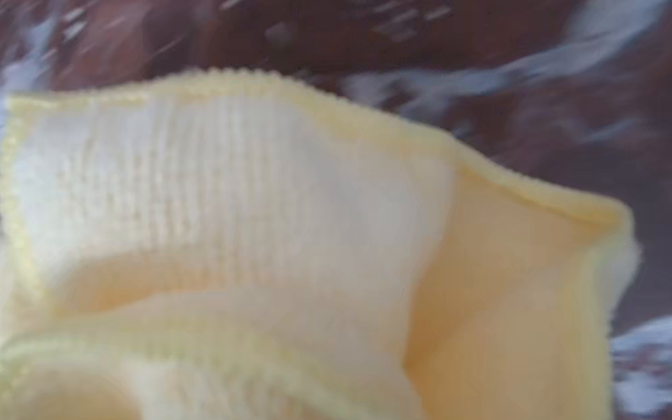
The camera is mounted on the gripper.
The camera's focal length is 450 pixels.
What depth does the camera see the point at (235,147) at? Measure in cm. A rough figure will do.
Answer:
approximately 6cm
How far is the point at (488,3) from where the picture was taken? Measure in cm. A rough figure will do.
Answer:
approximately 12cm
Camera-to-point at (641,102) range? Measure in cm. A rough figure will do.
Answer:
approximately 12cm
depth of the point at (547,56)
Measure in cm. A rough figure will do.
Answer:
approximately 12cm
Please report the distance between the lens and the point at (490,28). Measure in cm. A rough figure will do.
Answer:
approximately 12cm
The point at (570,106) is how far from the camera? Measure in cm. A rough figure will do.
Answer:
approximately 12cm
